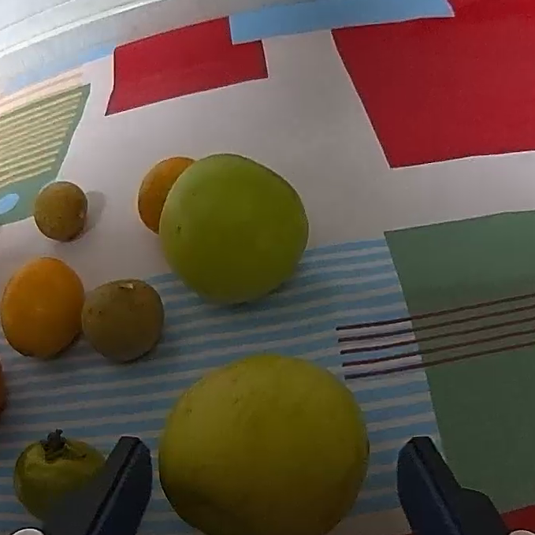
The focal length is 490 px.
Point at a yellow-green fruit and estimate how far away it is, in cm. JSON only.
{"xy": [265, 445], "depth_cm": 9.7}
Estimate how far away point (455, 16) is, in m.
0.273
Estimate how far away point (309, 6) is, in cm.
29.7
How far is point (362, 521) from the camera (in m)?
0.123
